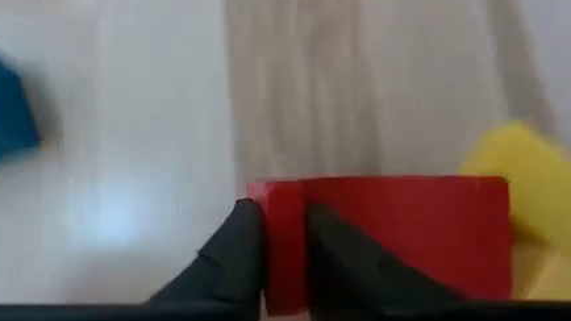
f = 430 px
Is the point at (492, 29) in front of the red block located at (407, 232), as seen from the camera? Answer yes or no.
No
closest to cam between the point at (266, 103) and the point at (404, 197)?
The point at (404, 197)
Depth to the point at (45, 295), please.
Around 119 millimeters
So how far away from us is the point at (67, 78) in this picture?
Around 129 millimeters
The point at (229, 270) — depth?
Around 69 millimeters
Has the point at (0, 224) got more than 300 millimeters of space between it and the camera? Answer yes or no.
No
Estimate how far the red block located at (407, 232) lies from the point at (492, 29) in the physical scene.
Around 84 millimeters
